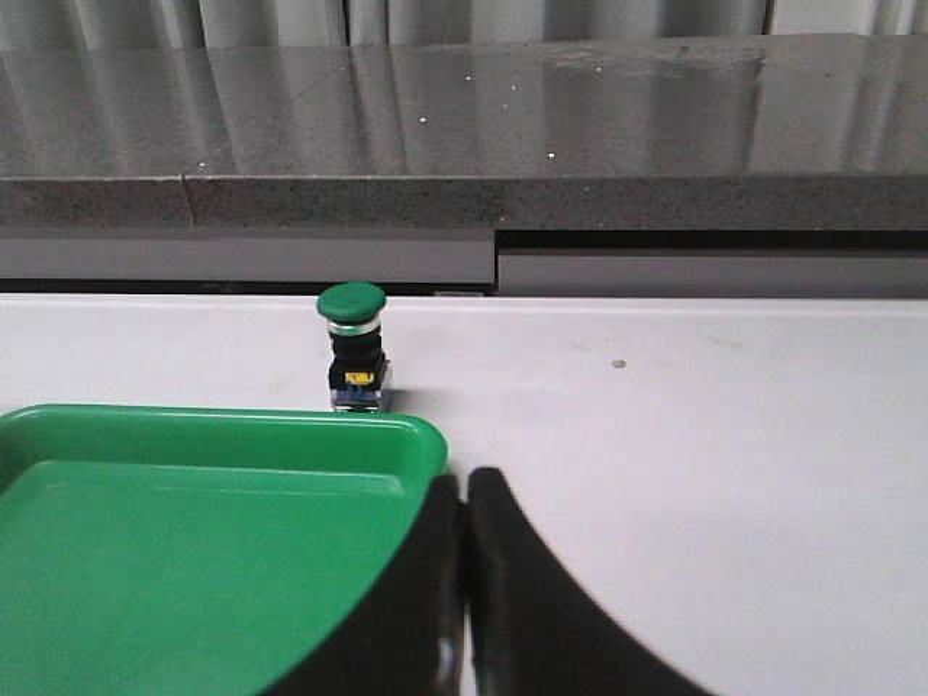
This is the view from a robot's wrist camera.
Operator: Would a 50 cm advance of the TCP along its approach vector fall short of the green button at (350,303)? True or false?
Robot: False
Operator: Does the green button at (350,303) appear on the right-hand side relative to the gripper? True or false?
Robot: False
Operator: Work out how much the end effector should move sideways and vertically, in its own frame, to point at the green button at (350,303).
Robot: Left: 6.4 cm, down: 5.0 cm
